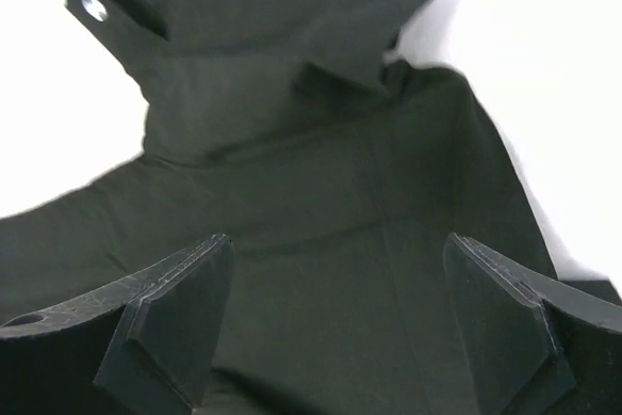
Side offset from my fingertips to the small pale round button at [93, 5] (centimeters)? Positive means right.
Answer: -15.7
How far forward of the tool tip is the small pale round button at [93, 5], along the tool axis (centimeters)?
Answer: 18.1
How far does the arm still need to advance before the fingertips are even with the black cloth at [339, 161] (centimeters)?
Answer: 10.0
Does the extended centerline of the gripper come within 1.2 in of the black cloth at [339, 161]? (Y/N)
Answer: N
